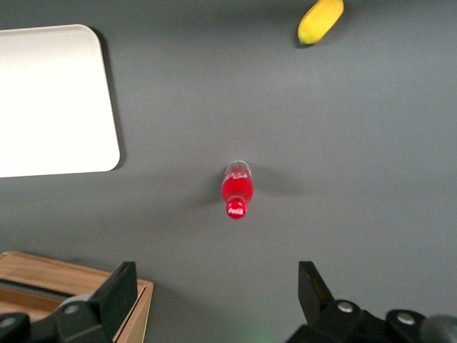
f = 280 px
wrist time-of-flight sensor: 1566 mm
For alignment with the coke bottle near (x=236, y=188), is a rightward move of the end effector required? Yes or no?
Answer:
yes
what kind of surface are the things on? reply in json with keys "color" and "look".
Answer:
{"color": "gray", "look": "plain and flat"}
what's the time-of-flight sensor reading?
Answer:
the time-of-flight sensor reads 1566 mm.
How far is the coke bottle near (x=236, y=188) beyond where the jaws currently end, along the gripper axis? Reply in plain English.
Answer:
Approximately 259 mm.
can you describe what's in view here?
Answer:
a small red bottle with a red cap sits near the middle, with a yellow fruit-like object at the top right and a white rounded-corner panel at the upper left. part of a wooden box or drawer shows at the bottom left. black gripper parts poke in along the bottom edge.
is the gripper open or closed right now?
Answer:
the gripper is open, with a wide gap between its two black fingers.
